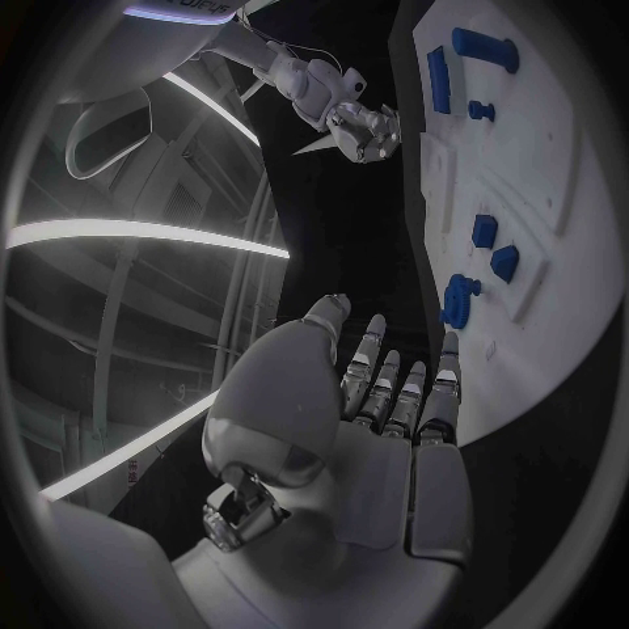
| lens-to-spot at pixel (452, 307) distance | 17.0 centimeters |
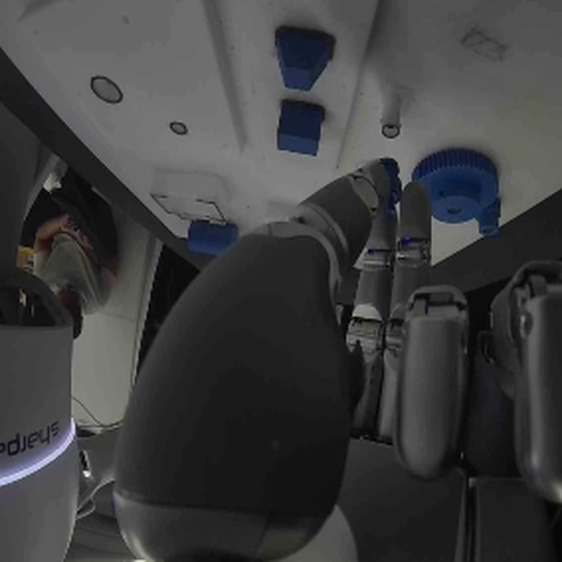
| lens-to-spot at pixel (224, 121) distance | 14.4 centimeters |
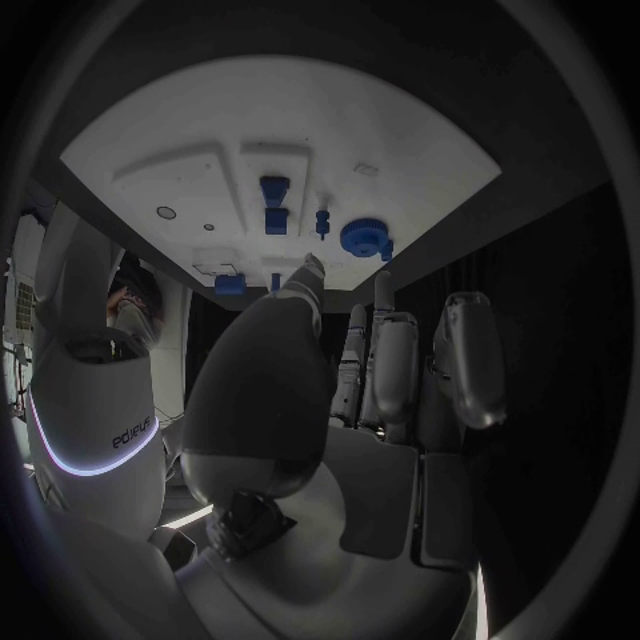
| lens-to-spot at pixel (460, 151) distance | 8.8 centimeters |
